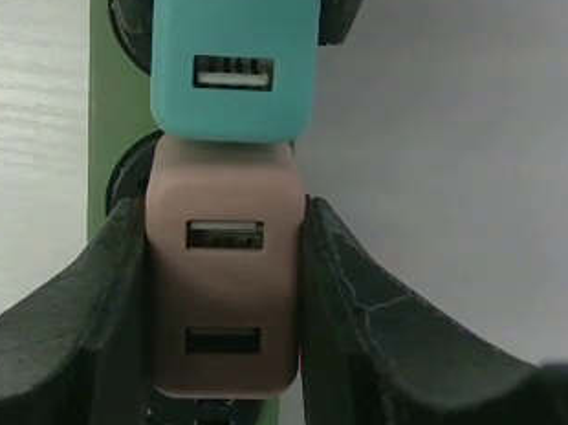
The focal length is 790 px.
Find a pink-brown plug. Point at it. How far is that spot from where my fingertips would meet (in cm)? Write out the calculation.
Where the fingertips would meet: at (225, 213), depth: about 15.0 cm
Pink-brown plug: at (222, 305), depth: about 12.9 cm
Forward = object depth - fingertip depth = 12.9 - 15.0 = -2.1 cm
Right of the fingertips: about 0.0 cm
Down from the fingertips: about 1.3 cm
Straight-line distance = sqrt(forward^2 + right^2 + down^2) = sqrt((-2.1)^2 + 0.0^2 + 1.3^2) = 2.5 cm
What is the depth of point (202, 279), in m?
0.128
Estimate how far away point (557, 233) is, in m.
0.213
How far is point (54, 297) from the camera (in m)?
0.095
